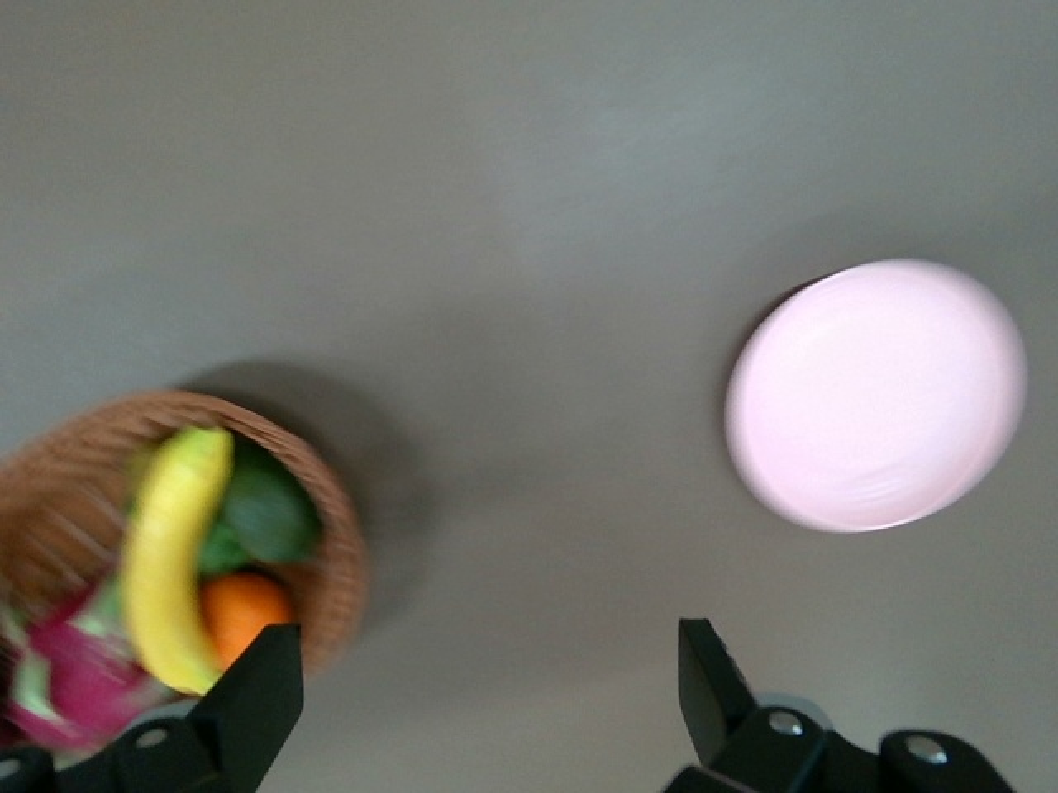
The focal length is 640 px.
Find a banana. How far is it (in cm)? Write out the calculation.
Pixel: (185, 479)
Opposite edges: (166, 683), (180, 430)
Size in the image = √((180 - 166)² + (683 - 430)²) = 253 px
Physical size ≈ 16.7 cm
Distance from the camera = focal length · physical size / size in the image = 640 · 16.7 / 253 = 42.2 cm
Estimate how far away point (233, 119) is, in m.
0.441
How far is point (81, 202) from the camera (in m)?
0.456
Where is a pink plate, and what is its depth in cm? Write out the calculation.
Pixel: (876, 395)
Opposite edges: (836, 275), (917, 518)
Size in the image = √((917 - 836)² + (518 - 275)²) = 256 px
Physical size ≈ 19.6 cm
Distance from the camera = focal length · physical size / size in the image = 640 · 19.6 / 256 = 49.0 cm
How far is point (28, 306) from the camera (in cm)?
47.5
